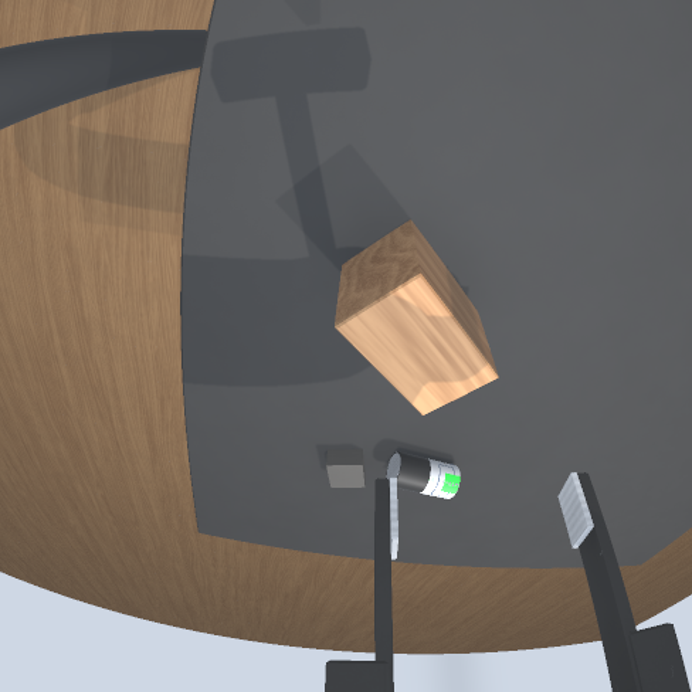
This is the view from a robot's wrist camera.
Is the pointing axis of your fingers within 30 millimetres of the block seen at 413,321? Yes.
Determine how far the end effector tips are from point 343,143. [mm] Digits only. 194
Sideways adjustment for the block seen at 345,468 in mm? left: 66
